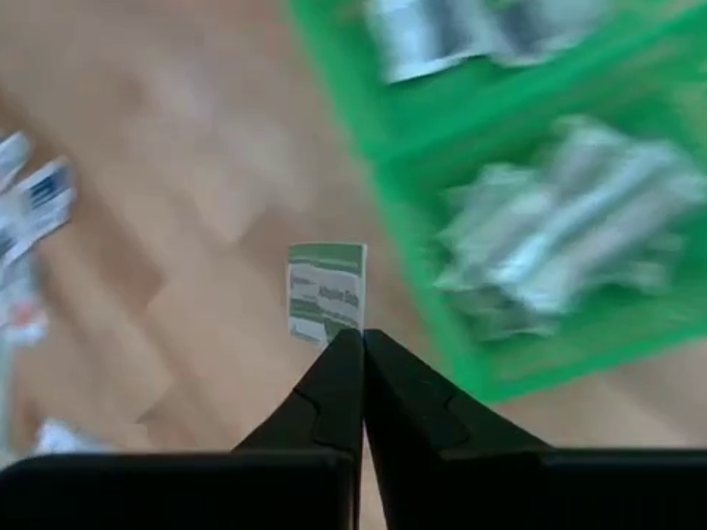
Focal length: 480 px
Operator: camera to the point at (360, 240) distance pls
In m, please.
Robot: It's about 0.270m away.
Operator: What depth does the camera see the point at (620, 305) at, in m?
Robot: Roughly 0.229m.
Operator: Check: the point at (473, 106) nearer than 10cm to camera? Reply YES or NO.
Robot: NO
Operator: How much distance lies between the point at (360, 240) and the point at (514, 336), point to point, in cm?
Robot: Approximately 9.5cm.
